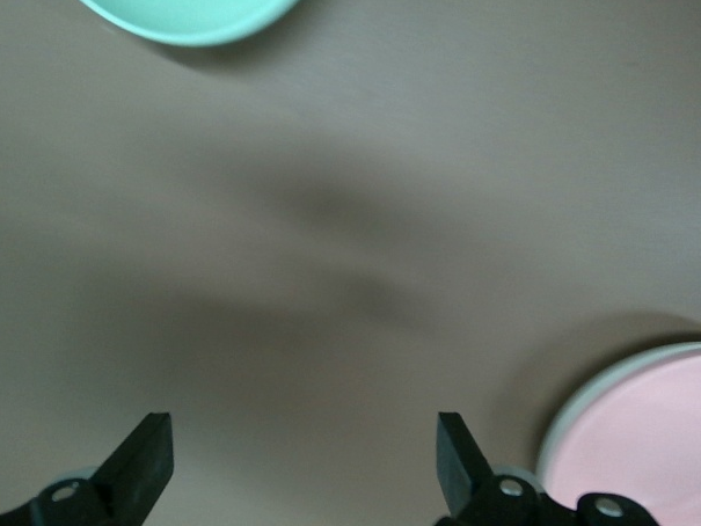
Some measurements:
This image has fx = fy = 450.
Operator: Is the target, the light blue dish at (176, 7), left or right of where the fingers are?
(A) left
(B) right
Robot: (A) left
Operator: Which direction along the image's vertical axis must the gripper shift to point at the light blue dish?
(A) up
(B) down
Robot: (A) up
Operator: Determine the axial distance between the fingertips and the light blue dish.
(A) 2.9 centimetres
(B) 5.0 centimetres
(C) 8.4 centimetres
Robot: (C) 8.4 centimetres
